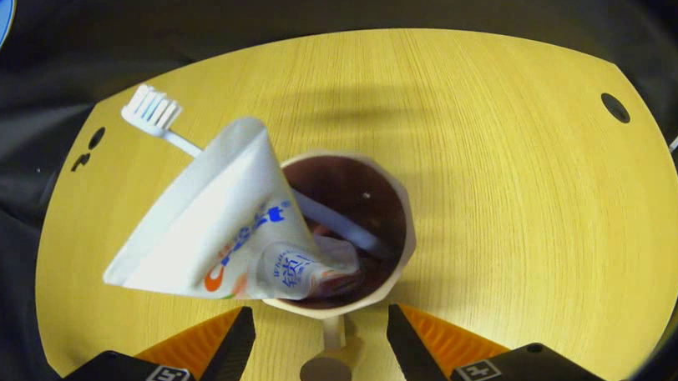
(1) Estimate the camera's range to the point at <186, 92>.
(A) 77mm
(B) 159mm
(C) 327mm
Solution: (C)
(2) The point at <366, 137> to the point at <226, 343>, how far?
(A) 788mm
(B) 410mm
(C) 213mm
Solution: (C)
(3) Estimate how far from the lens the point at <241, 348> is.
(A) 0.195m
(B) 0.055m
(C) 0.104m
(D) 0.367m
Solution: (C)
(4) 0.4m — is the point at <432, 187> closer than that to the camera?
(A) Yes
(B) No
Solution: (A)
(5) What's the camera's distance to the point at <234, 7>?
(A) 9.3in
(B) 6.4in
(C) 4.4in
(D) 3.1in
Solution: (A)
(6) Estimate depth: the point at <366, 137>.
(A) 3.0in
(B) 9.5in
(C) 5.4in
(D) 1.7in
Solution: (B)
